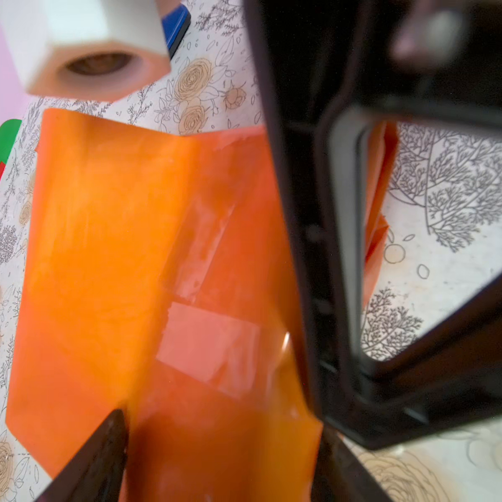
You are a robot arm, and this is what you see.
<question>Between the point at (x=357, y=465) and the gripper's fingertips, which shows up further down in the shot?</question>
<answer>The point at (x=357, y=465)</answer>
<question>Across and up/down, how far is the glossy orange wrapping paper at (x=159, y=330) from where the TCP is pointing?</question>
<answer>0.018 meters to the left, then 0.025 meters up</answer>
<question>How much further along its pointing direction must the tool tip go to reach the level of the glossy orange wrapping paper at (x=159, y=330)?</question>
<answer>About 0.015 meters</answer>
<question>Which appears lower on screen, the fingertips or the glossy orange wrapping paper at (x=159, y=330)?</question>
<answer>The fingertips</answer>
